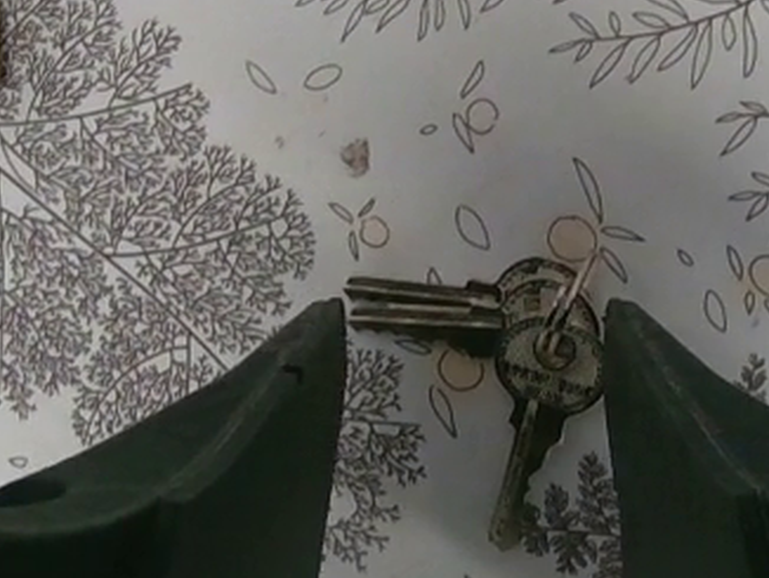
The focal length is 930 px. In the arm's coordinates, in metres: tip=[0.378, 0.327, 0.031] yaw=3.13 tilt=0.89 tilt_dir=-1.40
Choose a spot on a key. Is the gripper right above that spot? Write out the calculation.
Key: at (546, 364)
Spot straight below the gripper: (489, 314)
Gap right in the picture ≈ 0.010 m
Gap up in the picture ≈ -0.009 m
Picture right, in the arm's axes = (cos(yaw), sin(yaw)) = (cos(3.13), sin(3.13)) = (-1.000, 0.012)
Picture up, in the arm's axes = (-sin(yaw), cos(yaw)) = (-0.012, -1.000)
Move = gap right × picture right + gap up × picture up = 0.010 × (-1.000, 0.012) + (-0.009) × (-0.012, -1.000) = (-0.010, 0.009) m
New position = tip + move = (0.378, 0.327) + (-0.010, 0.009) = (0.368, 0.336) m
Distance to move = √((-0.010)² + 0.009²) = 0.013 m
Lined up (within 0.02 m)? 0.013 < 0.02, so yes
